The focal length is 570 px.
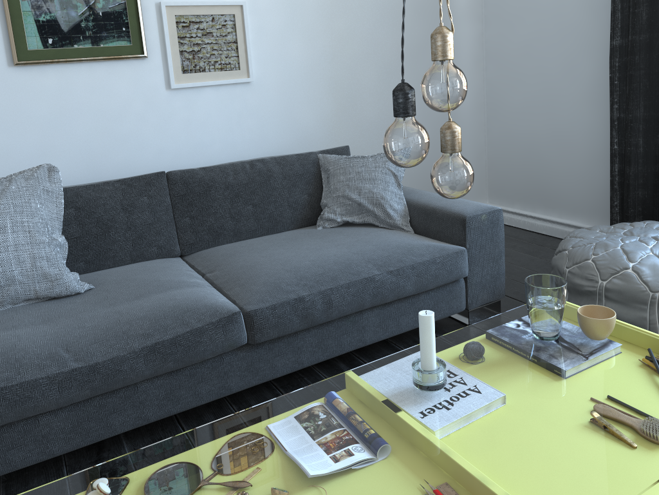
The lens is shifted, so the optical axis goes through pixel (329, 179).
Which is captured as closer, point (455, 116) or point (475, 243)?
point (475, 243)

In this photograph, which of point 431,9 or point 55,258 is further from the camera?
point 431,9

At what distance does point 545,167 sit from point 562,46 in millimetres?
722

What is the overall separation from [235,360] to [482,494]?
9.64m

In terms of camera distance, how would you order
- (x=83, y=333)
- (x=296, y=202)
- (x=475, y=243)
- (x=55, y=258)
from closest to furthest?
1. (x=83, y=333)
2. (x=55, y=258)
3. (x=475, y=243)
4. (x=296, y=202)

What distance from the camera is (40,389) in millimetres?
1526

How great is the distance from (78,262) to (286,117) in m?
1.32

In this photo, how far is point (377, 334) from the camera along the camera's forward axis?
83.5 inches

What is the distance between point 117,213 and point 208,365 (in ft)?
2.74

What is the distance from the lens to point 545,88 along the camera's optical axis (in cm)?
338

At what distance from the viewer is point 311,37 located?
122 inches

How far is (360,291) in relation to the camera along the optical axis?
2.01m

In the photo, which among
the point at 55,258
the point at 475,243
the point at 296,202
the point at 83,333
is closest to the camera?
the point at 83,333

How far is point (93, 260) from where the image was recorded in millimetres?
2253

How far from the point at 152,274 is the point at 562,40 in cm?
255

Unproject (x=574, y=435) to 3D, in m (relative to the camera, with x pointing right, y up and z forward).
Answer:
(4.18, -4.35, 9.67)

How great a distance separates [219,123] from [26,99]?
878mm

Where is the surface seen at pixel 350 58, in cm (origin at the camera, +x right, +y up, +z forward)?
(12, 70, 325)

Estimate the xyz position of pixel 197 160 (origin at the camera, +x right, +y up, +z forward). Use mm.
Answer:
(-671, 100, 2876)

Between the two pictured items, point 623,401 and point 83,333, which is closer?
point 83,333

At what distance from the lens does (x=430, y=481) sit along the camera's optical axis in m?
10.1

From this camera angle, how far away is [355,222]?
2615 mm

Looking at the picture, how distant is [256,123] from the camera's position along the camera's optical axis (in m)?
3.01
